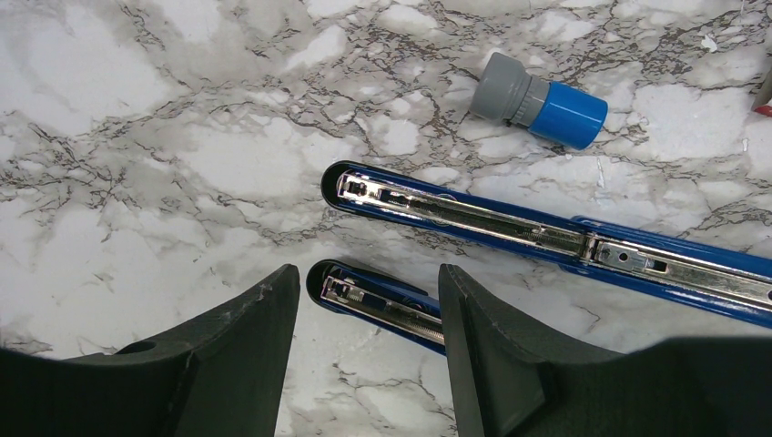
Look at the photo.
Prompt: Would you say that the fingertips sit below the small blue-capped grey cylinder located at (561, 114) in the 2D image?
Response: yes

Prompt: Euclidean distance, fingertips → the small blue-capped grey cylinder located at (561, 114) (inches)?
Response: 5.0

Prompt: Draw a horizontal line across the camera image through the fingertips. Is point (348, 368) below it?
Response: yes

